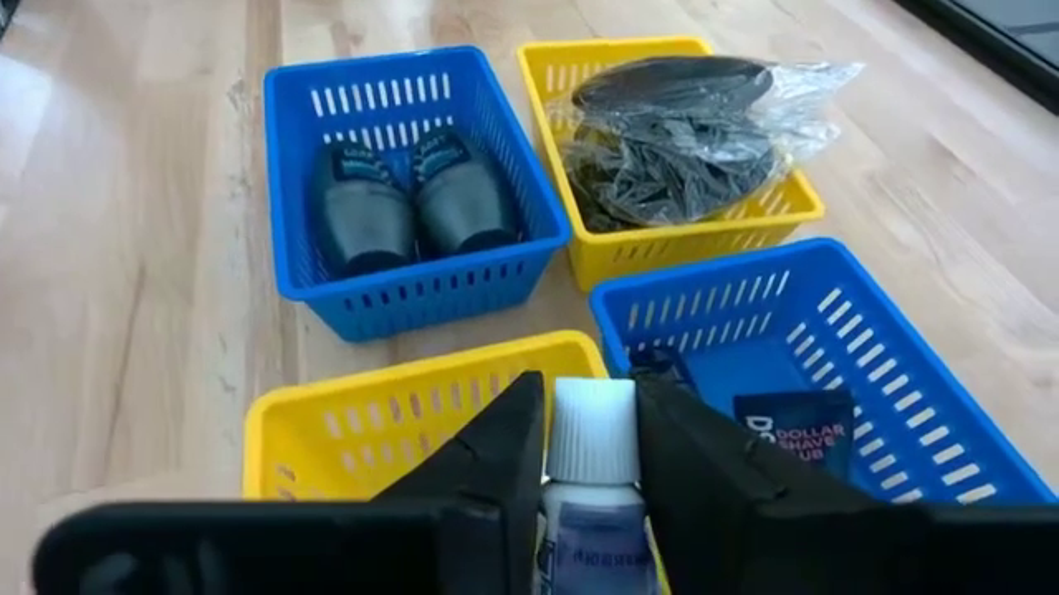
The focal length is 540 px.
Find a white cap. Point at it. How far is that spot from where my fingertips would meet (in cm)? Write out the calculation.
Where the fingertips would meet: at (583, 392), depth ~ 10.9 cm
White cap: at (591, 433), depth ~ 9.2 cm
Forward = object depth - fingertip depth = 9.2 - 10.9 = -1.7 cm
Right of the fingertips ~ 0.0 cm
Down from the fingertips ~ 0.4 cm
Straight-line distance = sqrt(forward**2 + right**2 + down**2) = sqrt((-1.7)**2 + 0.0**2 + 0.4**2) = 1.7 cm
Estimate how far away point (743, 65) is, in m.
0.255
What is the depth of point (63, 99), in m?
0.336
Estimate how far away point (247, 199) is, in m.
0.295
